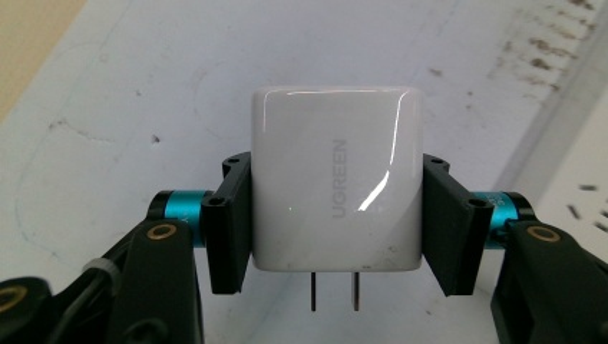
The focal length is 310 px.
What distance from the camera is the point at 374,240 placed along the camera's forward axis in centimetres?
9.1

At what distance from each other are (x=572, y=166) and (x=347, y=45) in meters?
0.134

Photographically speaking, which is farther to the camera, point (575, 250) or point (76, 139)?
point (76, 139)

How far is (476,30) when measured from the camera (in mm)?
187

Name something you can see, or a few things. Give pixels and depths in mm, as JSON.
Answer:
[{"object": "white charger", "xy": [334, 178], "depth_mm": 89}, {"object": "white mat", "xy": [129, 108], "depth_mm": 194}]

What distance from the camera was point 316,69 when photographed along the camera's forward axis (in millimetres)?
190

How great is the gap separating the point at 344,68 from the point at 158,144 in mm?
123

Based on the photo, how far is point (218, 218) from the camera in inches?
2.94

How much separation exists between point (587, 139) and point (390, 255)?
0.132 metres

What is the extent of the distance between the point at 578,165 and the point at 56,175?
11.40 inches

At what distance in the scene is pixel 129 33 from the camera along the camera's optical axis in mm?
198

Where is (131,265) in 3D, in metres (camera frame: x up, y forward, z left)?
(-0.019, 0.061, 0.034)

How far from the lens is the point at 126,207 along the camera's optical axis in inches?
7.39

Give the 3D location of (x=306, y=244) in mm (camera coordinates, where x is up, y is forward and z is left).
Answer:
(-21, 92, -1)

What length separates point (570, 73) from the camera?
0.594 ft

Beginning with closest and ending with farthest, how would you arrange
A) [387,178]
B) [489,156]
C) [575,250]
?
[575,250] → [387,178] → [489,156]

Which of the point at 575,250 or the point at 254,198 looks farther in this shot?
the point at 254,198

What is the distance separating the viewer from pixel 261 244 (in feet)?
0.307
